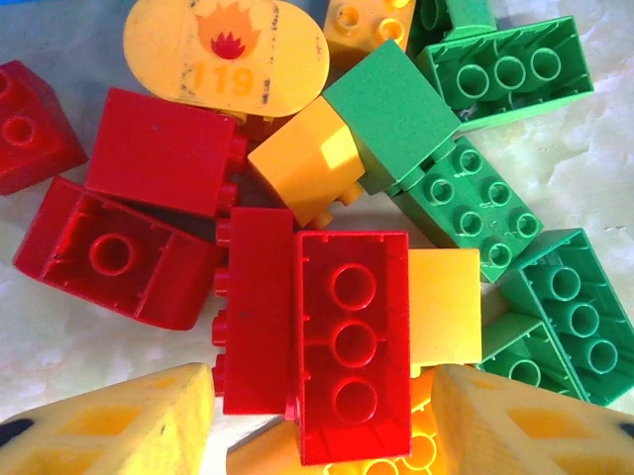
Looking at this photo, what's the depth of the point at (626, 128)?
0.179 m

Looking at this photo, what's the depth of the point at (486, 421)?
0.064 m

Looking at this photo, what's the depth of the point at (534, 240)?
0.155 m

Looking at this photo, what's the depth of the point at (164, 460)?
0.068 m

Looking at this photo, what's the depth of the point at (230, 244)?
0.120 m

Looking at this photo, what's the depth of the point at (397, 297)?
0.111 m

